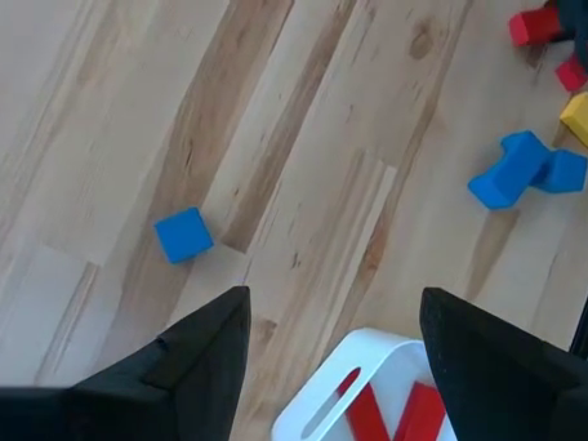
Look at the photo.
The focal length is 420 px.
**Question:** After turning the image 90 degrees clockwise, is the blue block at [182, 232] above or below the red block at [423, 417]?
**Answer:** Above.

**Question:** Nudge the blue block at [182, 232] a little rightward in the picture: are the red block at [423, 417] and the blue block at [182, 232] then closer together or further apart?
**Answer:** Closer together.

